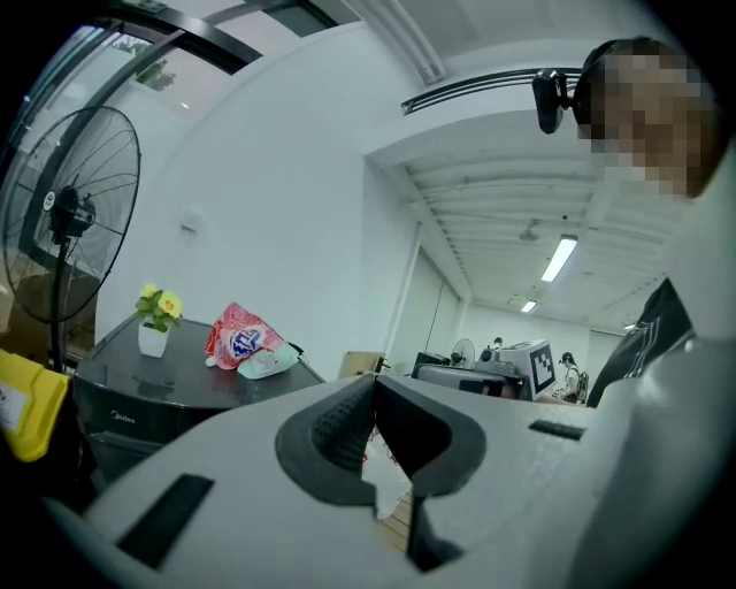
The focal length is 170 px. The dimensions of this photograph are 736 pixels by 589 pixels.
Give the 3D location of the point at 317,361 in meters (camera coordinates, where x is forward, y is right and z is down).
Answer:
(1.293, -0.424, 0.561)

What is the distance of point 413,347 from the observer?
2.958 meters

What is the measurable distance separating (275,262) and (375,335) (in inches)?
49.19

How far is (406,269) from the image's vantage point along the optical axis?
7.029ft

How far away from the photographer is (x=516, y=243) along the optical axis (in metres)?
2.033

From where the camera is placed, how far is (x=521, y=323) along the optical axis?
413.2 centimetres

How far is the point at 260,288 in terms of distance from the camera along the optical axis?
92.3 centimetres

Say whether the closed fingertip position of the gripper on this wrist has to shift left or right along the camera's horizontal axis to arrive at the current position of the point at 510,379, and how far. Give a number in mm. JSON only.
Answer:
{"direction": "right", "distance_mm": 156}

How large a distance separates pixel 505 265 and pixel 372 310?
2715 millimetres

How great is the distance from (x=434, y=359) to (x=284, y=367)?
2.312 m

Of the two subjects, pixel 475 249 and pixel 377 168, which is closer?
pixel 377 168

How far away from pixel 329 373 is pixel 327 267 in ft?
2.965

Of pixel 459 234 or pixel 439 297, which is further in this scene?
pixel 439 297

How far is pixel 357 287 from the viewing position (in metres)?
1.522

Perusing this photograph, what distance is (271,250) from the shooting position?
37.12 inches

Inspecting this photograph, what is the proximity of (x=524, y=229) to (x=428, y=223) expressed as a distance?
4.244ft

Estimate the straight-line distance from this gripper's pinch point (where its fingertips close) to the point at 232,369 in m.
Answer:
0.458

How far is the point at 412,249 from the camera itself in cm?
218.3

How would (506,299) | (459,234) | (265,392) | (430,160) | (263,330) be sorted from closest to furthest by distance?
(265,392) < (263,330) < (430,160) < (459,234) < (506,299)

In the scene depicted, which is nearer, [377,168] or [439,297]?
[377,168]

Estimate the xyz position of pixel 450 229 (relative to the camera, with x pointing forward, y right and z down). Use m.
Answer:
(2.459, 1.216, -0.958)

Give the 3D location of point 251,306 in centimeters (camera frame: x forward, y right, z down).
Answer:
(89.1, -69.8, 8.8)

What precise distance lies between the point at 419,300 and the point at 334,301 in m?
1.858

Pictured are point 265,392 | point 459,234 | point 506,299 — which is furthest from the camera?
point 506,299

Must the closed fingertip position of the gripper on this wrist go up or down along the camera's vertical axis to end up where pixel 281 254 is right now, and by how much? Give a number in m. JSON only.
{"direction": "up", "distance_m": 0.280}

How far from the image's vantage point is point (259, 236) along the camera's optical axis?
2.866 feet

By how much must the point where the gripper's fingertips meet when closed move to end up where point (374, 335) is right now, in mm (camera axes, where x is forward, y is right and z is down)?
(1714, 25, 417)
